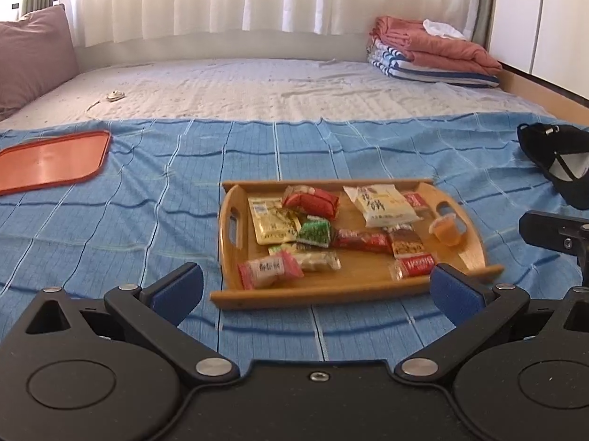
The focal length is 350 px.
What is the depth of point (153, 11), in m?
1.40
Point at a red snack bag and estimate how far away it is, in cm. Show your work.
Position in the image: (259, 273)
Edges: (241, 278), (297, 262)
Apparent size = √((297 − 241)² + (278 − 262)²) = 58 px
Real size ≈ 6.9 cm
Distance = focal length × real size ÷ apparent size = 350 × 6.9 ÷ 58 = 41.6 cm
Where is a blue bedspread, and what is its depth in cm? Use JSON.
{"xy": [145, 218], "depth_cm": 48.5}
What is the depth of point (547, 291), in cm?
40.3
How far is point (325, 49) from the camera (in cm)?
167.7
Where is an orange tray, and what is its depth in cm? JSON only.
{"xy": [68, 158], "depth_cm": 63.1}
